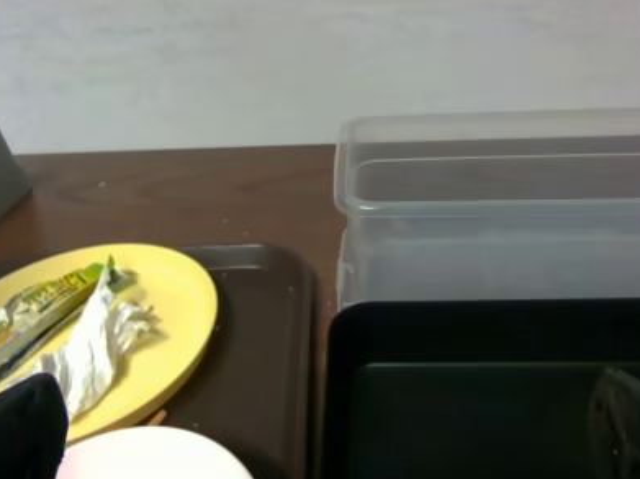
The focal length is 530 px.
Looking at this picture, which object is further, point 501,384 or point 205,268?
point 205,268

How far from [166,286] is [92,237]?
13.2 centimetres

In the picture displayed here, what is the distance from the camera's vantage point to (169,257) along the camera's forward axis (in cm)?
39.5

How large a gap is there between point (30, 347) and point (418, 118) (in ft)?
0.993

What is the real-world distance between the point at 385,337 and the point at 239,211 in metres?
0.225

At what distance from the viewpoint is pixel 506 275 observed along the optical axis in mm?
337

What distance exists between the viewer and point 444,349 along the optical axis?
1.035ft

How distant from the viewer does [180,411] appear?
301mm

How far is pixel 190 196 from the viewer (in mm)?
524

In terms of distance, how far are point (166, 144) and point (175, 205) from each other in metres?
0.150

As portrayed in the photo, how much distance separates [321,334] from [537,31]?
396 mm

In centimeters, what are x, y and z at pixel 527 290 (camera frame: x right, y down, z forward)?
(13.3, 3.2, 34.1)

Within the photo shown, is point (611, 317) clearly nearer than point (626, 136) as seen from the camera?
Yes

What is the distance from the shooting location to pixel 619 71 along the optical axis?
1.797 ft

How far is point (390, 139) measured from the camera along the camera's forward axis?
0.374 metres

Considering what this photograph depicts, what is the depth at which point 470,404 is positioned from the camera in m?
0.292

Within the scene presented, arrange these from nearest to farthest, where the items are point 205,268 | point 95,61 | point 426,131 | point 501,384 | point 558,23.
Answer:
point 501,384 < point 426,131 < point 205,268 < point 558,23 < point 95,61

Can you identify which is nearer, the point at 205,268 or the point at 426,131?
the point at 426,131

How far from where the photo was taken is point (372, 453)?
0.272 meters

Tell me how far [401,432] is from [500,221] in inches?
4.80

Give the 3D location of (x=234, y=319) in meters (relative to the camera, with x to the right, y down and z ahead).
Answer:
(-0.058, 0.054, 0.363)

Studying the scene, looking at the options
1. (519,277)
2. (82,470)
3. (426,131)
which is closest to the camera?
(82,470)

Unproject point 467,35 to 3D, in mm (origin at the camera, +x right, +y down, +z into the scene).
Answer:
(151, -210, 539)
